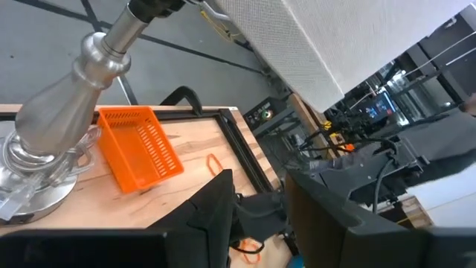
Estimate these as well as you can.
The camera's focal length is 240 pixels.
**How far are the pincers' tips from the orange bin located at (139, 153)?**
42.3 cm

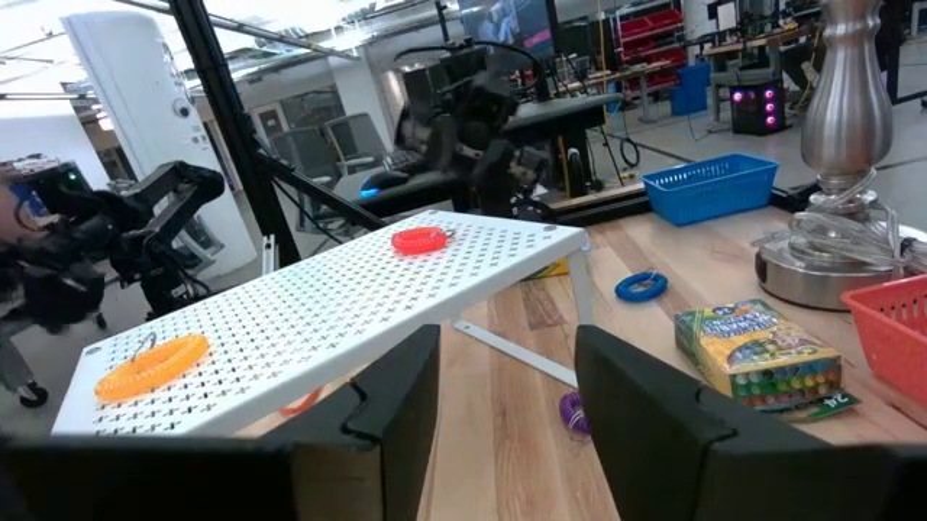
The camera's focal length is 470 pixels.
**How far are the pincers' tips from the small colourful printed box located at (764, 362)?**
28.1 cm

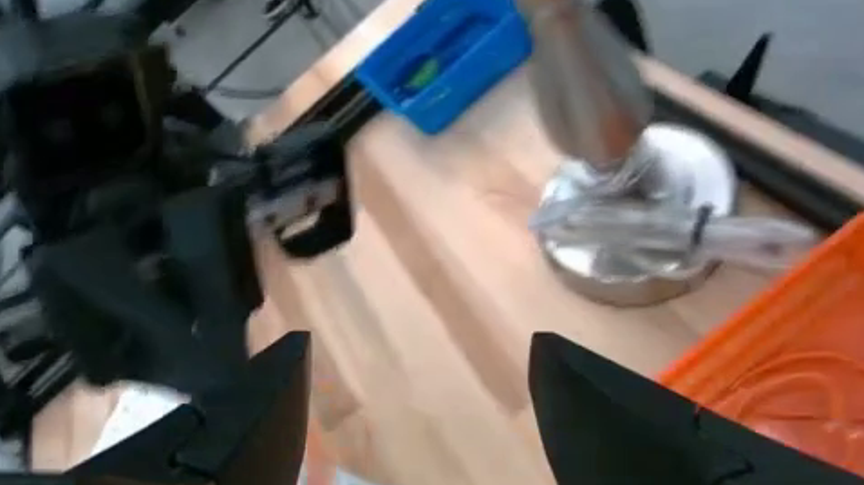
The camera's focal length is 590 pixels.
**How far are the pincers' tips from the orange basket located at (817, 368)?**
32.4 cm

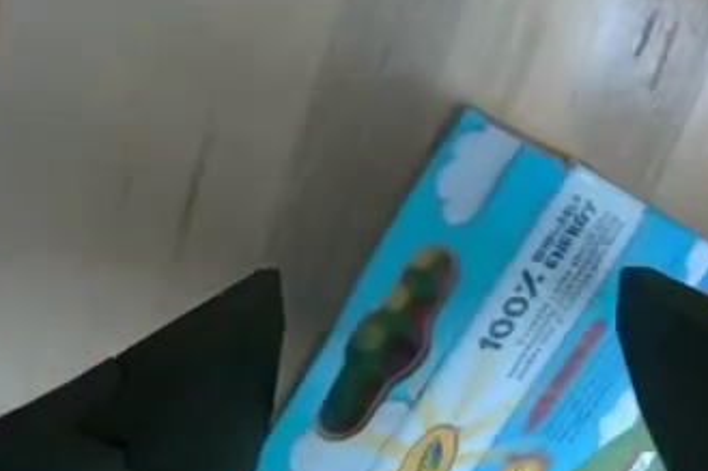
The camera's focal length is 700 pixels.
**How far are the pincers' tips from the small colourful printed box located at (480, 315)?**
2.8 cm

